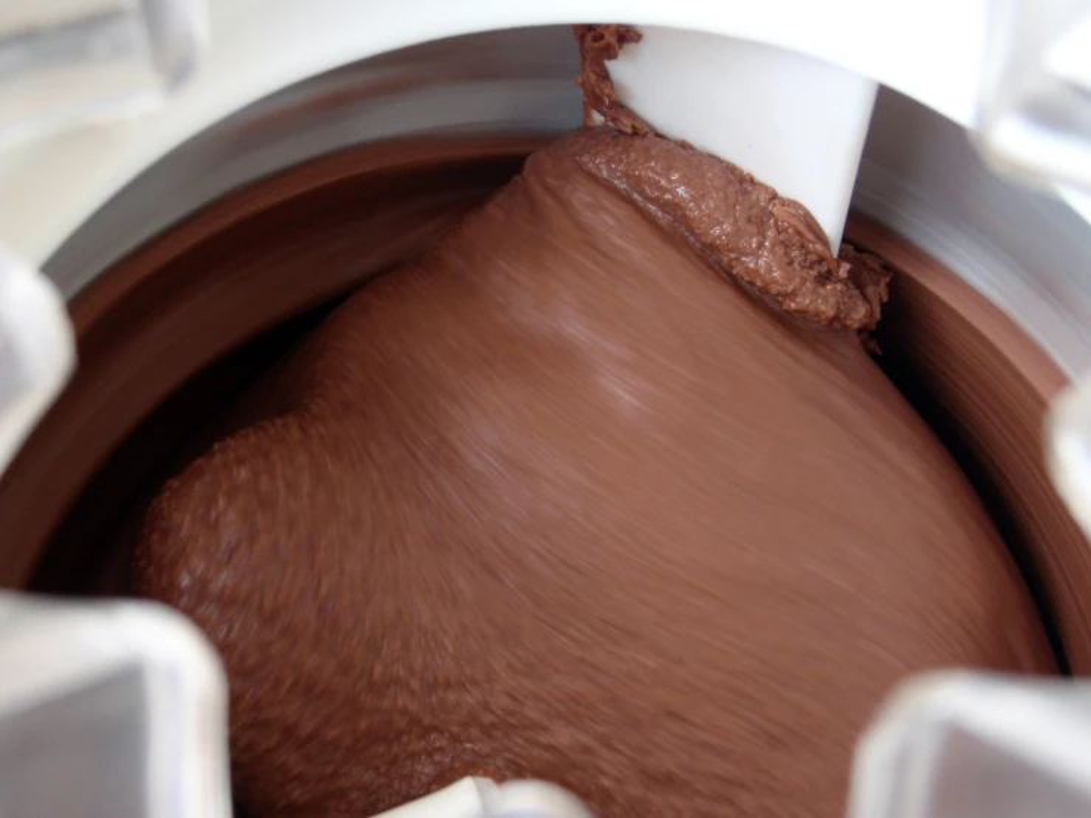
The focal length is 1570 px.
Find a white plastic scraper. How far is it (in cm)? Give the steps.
Pixel: (755, 112)
Edges: (622, 50), (858, 163)
Span in the image = √((858 − 622)² + (163 − 50)²) = 262 px
Actual span ≈ 5.5 cm
Distance from the camera = focal length × actual span / span in the image = 1570 × 5.5 / 262 = 33.0 cm
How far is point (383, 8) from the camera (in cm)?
30.7
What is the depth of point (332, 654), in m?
0.33
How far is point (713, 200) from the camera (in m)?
0.34
